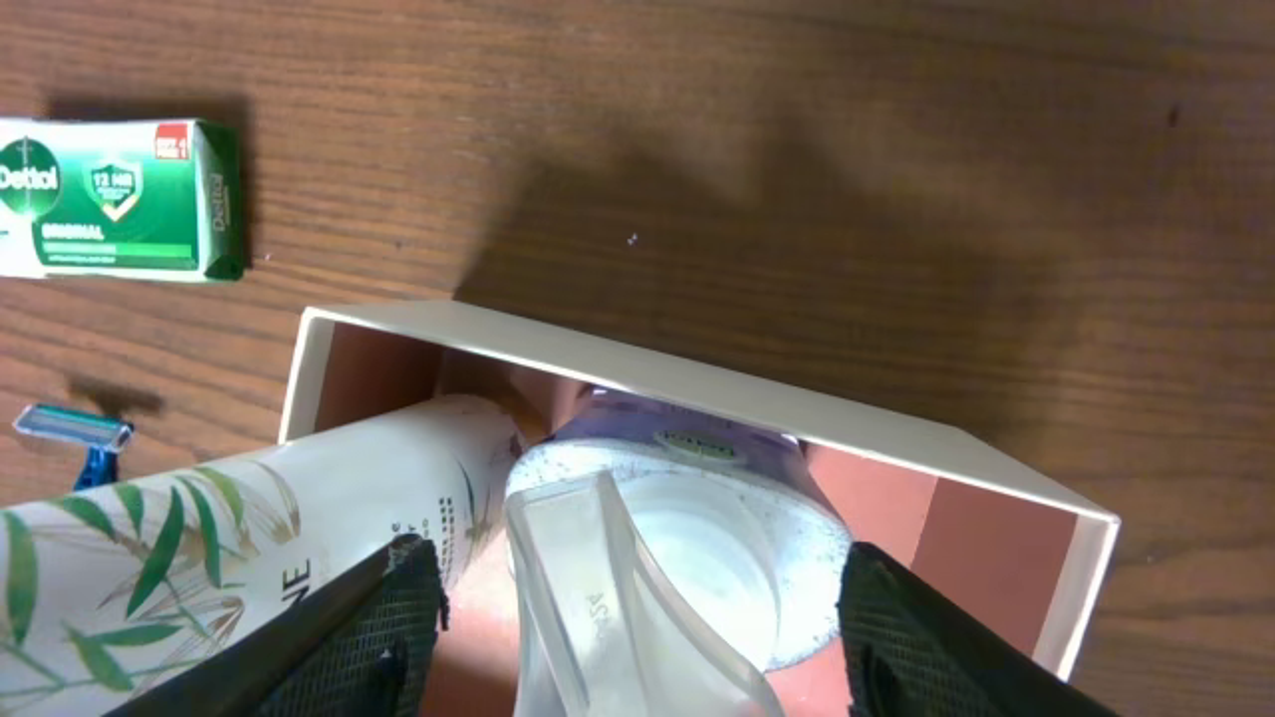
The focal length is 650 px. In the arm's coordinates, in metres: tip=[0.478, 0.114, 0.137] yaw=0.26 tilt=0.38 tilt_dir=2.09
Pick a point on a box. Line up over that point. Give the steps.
Box: at (122, 208)
Where the gripper would land: (643, 541)
Offset right in the picture ≈ -0.191 m
Offset up in the picture ≈ 0.077 m
Picture right, in the arm's axes = (cos(yaw), sin(yaw)) = (cos(0.26), sin(0.26)) = (0.966, 0.257)
Picture up, in the arm's axes = (-sin(yaw), cos(yaw)) = (-0.257, 0.966)
Move = offset right × picture right + offset up × picture up = -0.191 × (0.966, 0.257) + 0.077 × (-0.257, 0.966) = (-0.204, 0.025) m
Goal = tip + move = (0.478, 0.114) + (-0.204, 0.025) = (0.274, 0.139) m
Distance to move = √((-0.204)² + 0.025²) = 0.206 m
Already lined up (within 0.02 m)? 0.206 ≥ 0.02, so no
